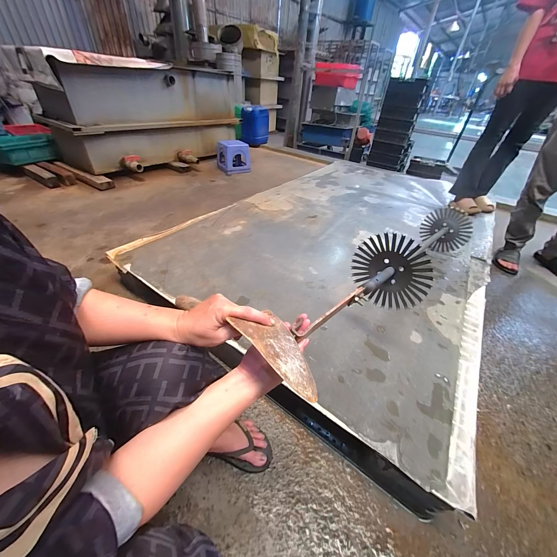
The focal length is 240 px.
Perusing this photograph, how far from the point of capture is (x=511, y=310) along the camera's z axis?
44.44 inches

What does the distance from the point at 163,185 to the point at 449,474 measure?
7.879ft

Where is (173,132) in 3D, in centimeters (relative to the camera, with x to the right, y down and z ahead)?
(-97.3, -135.6, 226.6)

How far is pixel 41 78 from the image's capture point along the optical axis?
1.534 meters

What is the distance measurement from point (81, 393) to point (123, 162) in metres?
2.276

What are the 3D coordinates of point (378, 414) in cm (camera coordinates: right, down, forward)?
(23.9, 32.7, 58.5)

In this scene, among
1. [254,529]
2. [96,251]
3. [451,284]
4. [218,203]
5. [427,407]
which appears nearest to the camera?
[254,529]

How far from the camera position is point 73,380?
267 millimetres

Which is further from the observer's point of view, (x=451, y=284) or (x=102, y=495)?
(x=451, y=284)

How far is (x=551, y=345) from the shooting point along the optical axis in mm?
989

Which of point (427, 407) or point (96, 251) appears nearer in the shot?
point (427, 407)

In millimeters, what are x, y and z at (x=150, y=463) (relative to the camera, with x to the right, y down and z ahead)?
(-152, 220, 290)

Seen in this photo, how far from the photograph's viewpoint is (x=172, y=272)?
941 millimetres

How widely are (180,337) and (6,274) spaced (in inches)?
7.60

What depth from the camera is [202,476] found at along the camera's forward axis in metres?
0.594

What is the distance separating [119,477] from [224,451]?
1.196 ft

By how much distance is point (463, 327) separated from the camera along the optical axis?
0.836 meters

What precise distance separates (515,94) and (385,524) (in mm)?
2161

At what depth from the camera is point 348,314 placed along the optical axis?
82.8 cm

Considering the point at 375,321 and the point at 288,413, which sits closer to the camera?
the point at 288,413

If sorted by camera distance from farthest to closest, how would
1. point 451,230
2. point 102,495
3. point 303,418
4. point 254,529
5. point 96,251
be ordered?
point 96,251 > point 451,230 > point 303,418 > point 254,529 > point 102,495

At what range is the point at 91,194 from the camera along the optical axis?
6.086 ft

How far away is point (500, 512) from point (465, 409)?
8.77 inches
